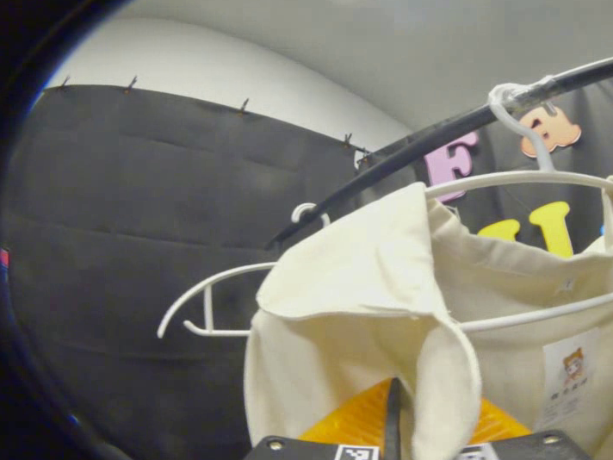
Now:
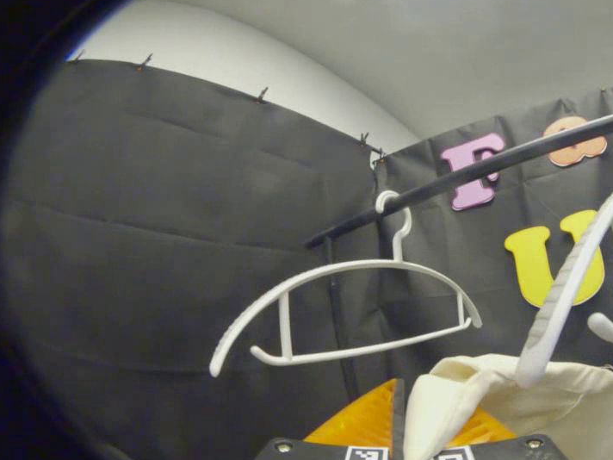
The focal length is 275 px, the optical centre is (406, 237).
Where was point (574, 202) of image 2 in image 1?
[545, 194]
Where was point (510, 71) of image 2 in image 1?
[498, 61]
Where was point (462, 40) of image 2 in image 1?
[446, 34]
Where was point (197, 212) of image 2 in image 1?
[188, 220]
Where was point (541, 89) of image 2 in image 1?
[531, 78]
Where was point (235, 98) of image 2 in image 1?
[218, 112]
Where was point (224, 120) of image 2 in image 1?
[209, 134]
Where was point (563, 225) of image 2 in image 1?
[533, 217]
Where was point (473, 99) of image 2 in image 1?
[464, 92]
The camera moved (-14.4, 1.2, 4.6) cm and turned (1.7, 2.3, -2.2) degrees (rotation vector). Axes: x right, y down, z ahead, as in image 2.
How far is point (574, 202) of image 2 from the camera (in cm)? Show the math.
Same point in image 1: (545, 194)
Lens distortion: too large to triangulate
Estimated depth ~ 84.7 cm
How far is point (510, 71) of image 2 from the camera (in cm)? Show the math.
Same point in image 1: (498, 61)
Lens distortion: too large to triangulate
Estimated depth ~ 202.6 cm
